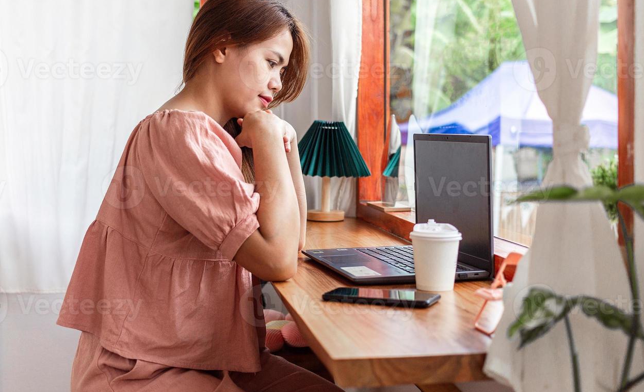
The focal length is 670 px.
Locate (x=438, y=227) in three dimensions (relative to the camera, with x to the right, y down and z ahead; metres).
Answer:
(0.19, 0.05, 1.07)

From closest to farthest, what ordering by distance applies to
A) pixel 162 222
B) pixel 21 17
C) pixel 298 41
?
pixel 162 222, pixel 298 41, pixel 21 17

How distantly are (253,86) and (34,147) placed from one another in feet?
4.11

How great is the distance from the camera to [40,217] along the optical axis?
2315mm

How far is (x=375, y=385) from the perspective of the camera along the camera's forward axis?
752 millimetres

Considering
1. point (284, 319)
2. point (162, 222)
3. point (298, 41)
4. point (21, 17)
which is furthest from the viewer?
point (21, 17)

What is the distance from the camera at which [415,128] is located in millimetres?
2112

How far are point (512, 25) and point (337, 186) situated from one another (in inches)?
33.8

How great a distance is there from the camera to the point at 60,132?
7.59 ft

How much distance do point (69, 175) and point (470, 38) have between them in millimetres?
1427

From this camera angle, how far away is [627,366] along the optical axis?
2.07 ft

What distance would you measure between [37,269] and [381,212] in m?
1.22

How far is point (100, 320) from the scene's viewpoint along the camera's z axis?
1.23 meters

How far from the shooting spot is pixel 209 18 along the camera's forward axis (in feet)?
4.47

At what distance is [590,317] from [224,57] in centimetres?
87

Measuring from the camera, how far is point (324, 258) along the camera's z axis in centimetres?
137

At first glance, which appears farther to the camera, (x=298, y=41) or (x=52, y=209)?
(x=52, y=209)

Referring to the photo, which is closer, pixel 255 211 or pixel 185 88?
pixel 255 211

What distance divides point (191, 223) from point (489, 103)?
3.27ft

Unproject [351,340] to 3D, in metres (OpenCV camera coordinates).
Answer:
(0.04, 0.18, 0.81)

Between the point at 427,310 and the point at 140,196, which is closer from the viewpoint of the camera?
the point at 427,310

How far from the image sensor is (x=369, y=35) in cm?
231

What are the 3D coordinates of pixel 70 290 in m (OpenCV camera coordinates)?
(-0.46, 0.18, 1.23)
